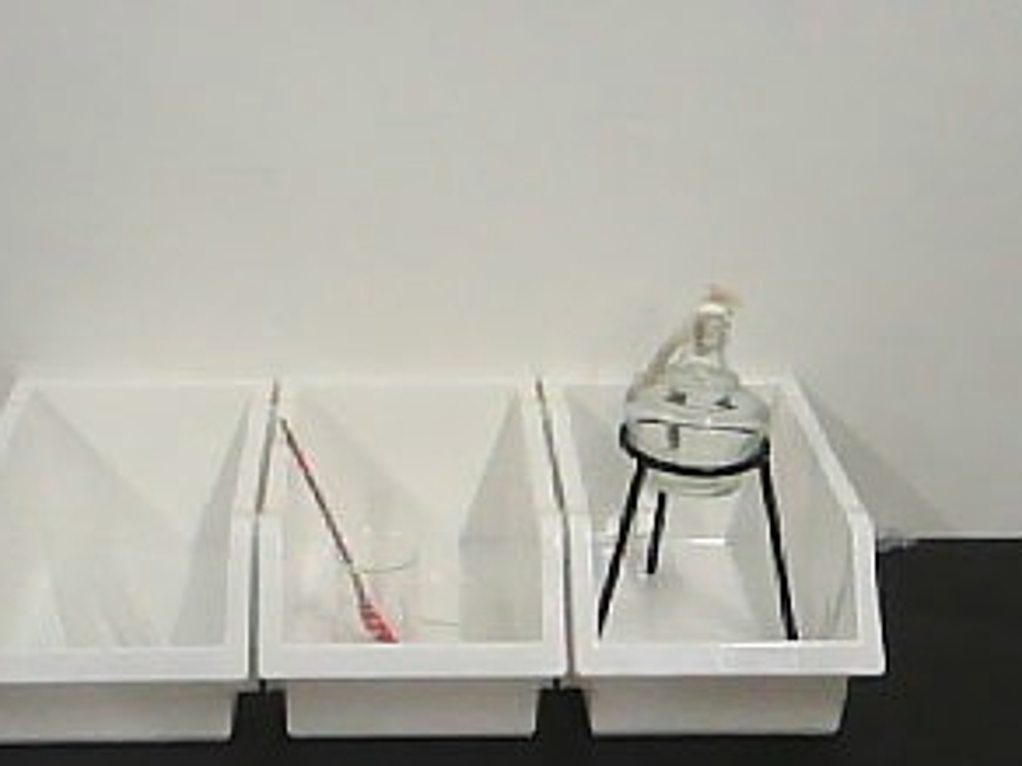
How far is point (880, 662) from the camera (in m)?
0.855
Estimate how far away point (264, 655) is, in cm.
85.5
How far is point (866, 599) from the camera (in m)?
0.865
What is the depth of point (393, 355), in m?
1.035
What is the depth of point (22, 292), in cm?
101.0
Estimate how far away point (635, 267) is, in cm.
100.8
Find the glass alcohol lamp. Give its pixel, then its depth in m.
(694, 424), 0.936 m
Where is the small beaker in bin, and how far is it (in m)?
(344, 617), 0.983 m
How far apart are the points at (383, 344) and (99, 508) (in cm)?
20.2
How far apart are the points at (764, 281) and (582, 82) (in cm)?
16.1
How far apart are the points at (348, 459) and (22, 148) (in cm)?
26.3
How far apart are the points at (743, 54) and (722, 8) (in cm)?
2.9
